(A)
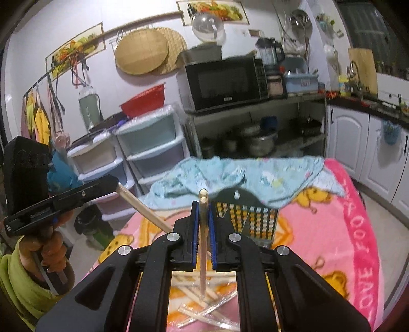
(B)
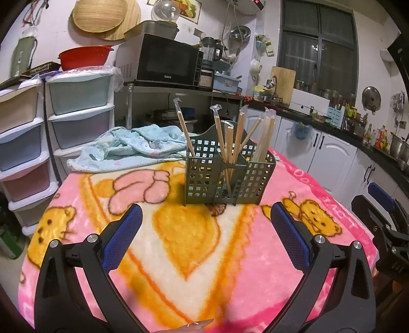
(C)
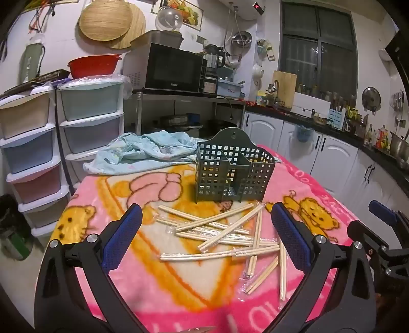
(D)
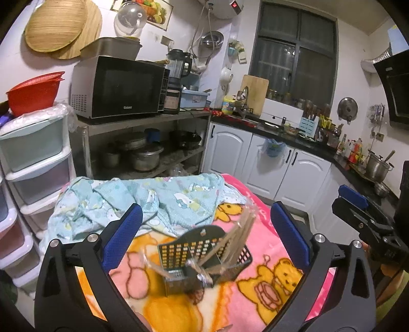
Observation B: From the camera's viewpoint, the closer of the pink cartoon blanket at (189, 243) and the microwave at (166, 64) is the pink cartoon blanket.
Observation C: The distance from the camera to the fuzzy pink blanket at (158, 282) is 17.0cm.
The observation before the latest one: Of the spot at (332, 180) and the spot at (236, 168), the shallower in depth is the spot at (236, 168).
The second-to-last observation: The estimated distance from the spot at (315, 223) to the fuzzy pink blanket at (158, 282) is 36.9cm.
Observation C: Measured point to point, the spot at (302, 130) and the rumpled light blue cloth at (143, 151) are 129.5cm apart.
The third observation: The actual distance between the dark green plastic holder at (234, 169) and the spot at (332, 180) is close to 143.2cm.
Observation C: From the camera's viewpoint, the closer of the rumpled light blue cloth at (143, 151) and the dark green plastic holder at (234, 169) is the dark green plastic holder.
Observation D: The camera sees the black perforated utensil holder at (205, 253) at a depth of 31.0cm.
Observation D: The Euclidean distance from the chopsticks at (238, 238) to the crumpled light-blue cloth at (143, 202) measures 29.0cm.
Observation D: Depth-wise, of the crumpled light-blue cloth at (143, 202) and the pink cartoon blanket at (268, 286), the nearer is the pink cartoon blanket.
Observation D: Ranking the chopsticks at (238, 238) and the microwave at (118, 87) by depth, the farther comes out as the microwave.
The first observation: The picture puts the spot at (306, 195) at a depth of 41.4cm.
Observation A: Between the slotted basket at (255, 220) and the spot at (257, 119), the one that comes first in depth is the slotted basket at (255, 220).
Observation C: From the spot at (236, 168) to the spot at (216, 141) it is 8.6cm.
